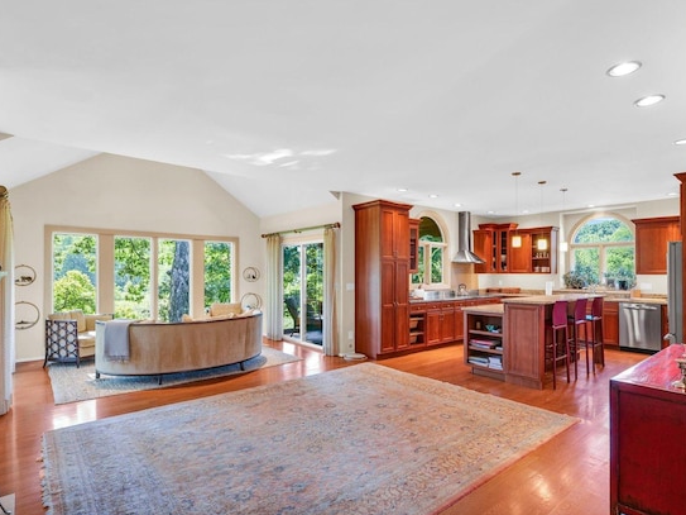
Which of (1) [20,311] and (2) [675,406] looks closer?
(2) [675,406]

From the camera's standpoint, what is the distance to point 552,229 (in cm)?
796

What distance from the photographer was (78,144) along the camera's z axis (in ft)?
13.2

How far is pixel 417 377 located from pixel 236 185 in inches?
202

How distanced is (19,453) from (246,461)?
70.3 inches

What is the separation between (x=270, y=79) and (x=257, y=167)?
242cm

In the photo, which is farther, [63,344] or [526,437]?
[63,344]

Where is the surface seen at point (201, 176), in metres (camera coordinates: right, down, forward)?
(-2.81, -1.61, 8.02)

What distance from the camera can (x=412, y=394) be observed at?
14.2 feet

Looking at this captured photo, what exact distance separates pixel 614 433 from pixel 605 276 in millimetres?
6389

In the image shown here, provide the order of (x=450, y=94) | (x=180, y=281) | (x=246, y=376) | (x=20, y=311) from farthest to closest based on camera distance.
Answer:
(x=180, y=281)
(x=20, y=311)
(x=246, y=376)
(x=450, y=94)

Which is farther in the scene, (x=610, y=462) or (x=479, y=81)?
(x=479, y=81)

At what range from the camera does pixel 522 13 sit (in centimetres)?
189

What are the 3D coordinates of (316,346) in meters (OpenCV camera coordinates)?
(-0.47, 1.59, 7.11)

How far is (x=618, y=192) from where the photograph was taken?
20.3ft

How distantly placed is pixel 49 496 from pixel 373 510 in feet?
6.54

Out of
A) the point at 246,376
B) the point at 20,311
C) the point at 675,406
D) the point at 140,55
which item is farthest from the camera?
the point at 20,311

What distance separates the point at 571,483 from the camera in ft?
8.27

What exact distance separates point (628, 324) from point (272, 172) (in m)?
6.27

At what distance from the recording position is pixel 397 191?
6.44 metres

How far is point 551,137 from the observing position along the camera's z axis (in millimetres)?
3657

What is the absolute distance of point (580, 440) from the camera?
313 centimetres

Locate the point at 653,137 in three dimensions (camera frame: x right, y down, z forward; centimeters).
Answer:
(293, -113, 362)
